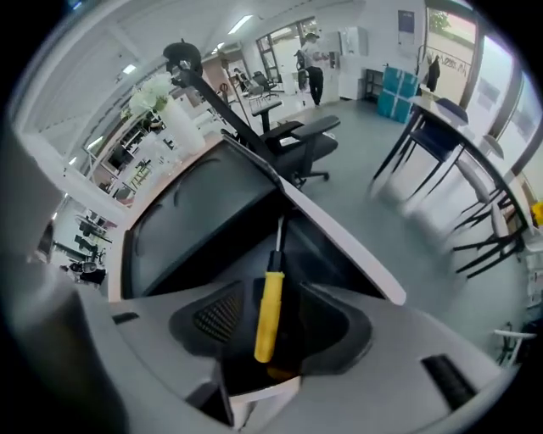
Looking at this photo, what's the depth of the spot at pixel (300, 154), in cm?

Roughly 68.4 cm

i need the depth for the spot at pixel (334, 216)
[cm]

Roughly 101.0 cm

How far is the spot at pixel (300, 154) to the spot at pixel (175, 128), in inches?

Roughly 24.1 in

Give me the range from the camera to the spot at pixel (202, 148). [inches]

Roughly 15.3 in

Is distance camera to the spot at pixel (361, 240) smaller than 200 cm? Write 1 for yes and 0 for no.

1

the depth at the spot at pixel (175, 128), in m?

Roughly 0.287 m

